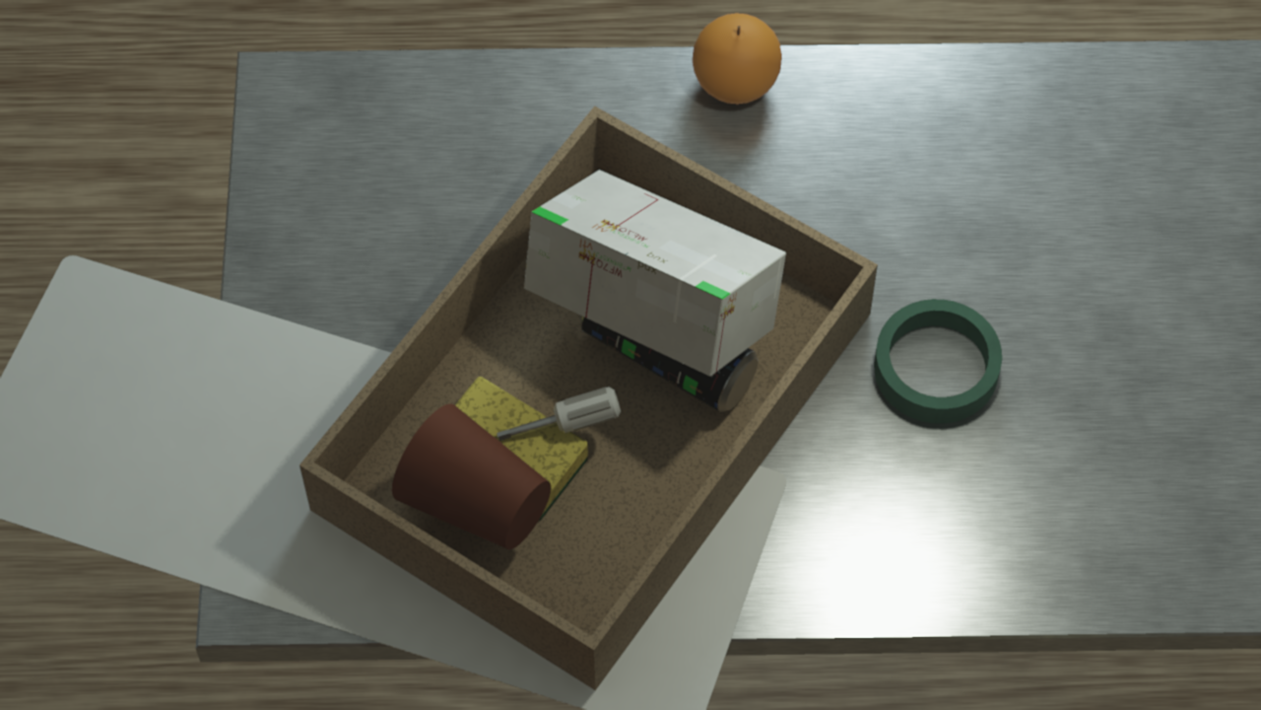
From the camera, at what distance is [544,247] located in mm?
2033

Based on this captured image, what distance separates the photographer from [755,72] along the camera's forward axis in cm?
218.4

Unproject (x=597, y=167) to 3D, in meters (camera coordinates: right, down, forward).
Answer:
(-0.027, -0.151, 2.197)

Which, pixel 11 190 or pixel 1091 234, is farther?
pixel 11 190

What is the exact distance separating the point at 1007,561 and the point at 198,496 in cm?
60.8

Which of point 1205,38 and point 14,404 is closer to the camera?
point 14,404

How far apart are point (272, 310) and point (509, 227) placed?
0.668ft

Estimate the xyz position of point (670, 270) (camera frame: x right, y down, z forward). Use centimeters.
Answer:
(2.9, -6.1, 197.7)

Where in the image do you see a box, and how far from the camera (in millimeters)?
(654, 271), 1980 millimeters

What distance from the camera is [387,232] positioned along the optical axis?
2175mm

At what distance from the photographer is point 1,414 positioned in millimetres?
2094

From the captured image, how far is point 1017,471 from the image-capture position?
6.788ft

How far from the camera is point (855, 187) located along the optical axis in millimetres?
2194

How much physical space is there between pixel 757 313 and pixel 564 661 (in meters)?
0.292

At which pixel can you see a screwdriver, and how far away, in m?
(573, 413), 2.029 m

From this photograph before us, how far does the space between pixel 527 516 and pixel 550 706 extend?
943 mm

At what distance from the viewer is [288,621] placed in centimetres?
201.1

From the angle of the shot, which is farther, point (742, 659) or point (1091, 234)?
point (742, 659)

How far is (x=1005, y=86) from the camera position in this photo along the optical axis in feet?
7.355
